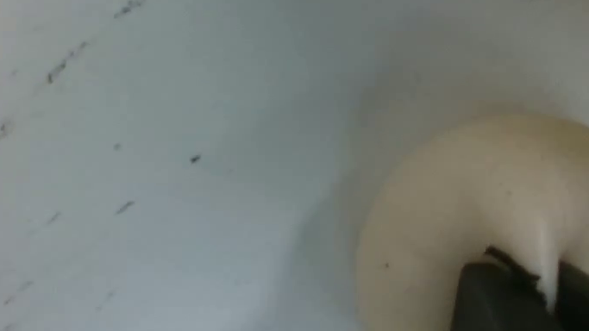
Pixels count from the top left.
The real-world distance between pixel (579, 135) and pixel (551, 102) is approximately 0.017 m.
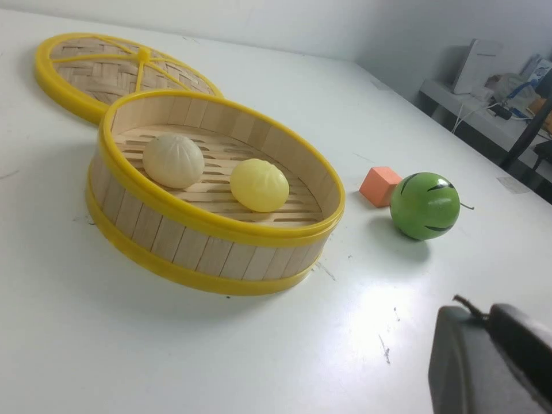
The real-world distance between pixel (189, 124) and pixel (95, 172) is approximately 0.151 m.
